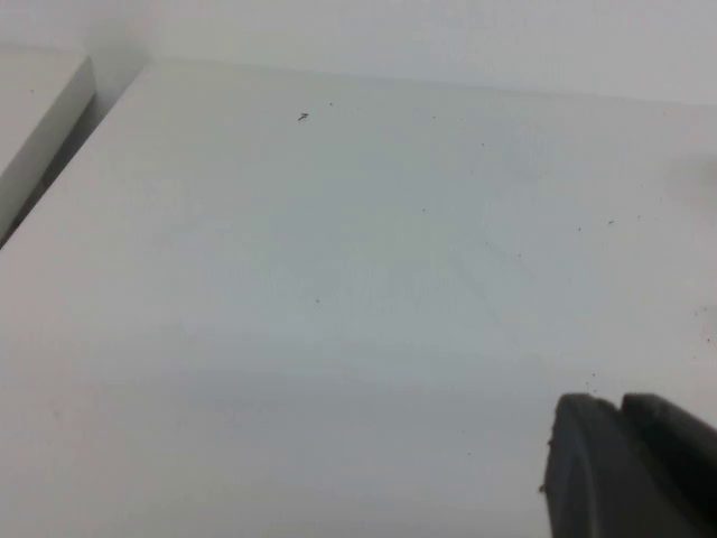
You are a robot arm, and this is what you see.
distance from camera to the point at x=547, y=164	47.1 centimetres
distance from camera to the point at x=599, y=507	8.3 centimetres
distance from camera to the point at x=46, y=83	50.7 centimetres
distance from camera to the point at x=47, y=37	55.4 centimetres
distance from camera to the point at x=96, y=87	57.6 centimetres
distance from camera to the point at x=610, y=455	9.0 centimetres
